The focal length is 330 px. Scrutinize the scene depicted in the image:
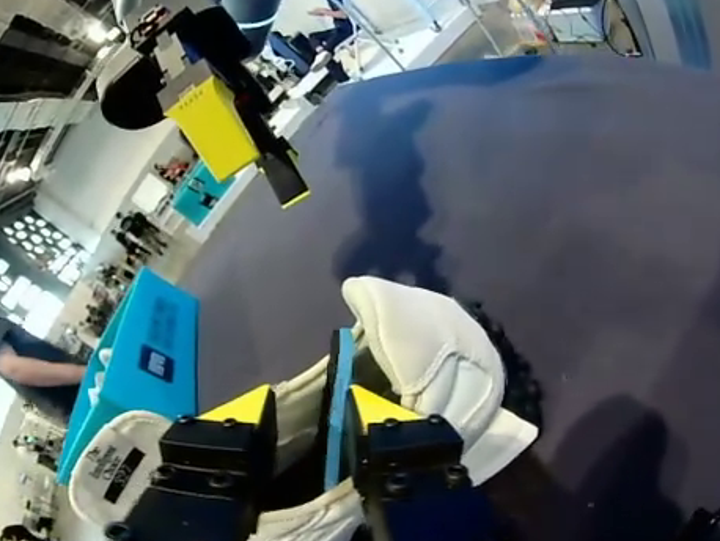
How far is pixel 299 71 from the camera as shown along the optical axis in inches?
125.76

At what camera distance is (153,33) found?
105 millimetres

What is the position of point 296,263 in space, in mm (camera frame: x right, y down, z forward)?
(-84, -9, 433)

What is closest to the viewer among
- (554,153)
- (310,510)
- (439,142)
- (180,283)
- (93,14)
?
(310,510)

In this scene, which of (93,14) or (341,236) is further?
(93,14)

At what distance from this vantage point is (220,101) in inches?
4.36

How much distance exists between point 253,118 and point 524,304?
223 millimetres

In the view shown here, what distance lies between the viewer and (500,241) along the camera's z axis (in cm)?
23.4

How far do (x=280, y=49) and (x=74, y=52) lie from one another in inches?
211.49

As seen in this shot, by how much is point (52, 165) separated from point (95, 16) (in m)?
3.50

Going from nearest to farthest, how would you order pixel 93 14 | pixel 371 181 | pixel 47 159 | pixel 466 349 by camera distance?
pixel 466 349 < pixel 371 181 < pixel 93 14 < pixel 47 159

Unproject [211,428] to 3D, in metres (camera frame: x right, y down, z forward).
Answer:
(-0.039, 0.044, 0.077)

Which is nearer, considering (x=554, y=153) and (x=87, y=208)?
(x=554, y=153)

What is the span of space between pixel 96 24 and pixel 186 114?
7884mm

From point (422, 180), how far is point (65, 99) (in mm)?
8034

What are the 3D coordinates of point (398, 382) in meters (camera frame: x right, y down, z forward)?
(0.014, 0.038, 0.107)

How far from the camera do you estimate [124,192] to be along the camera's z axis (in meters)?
5.76

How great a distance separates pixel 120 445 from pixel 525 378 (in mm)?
220

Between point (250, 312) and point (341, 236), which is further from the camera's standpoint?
point (250, 312)

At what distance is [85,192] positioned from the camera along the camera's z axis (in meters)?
5.36

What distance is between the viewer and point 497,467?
14.1cm

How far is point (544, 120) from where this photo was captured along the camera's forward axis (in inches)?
10.14

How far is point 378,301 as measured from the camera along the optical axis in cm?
11.4
